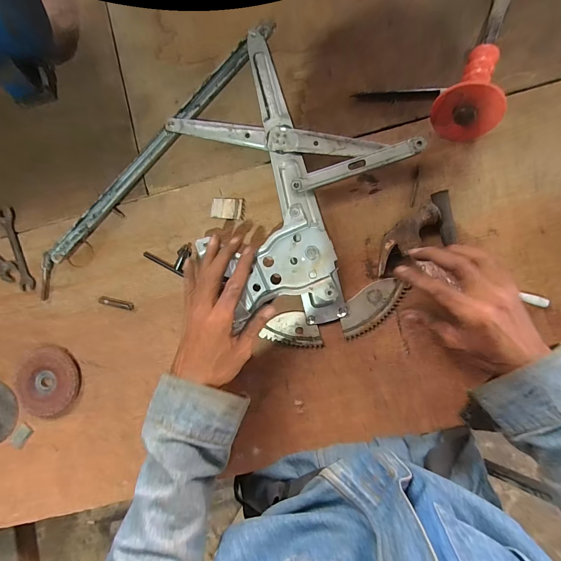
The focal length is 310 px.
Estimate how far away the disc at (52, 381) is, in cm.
41.7
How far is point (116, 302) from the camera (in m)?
0.421
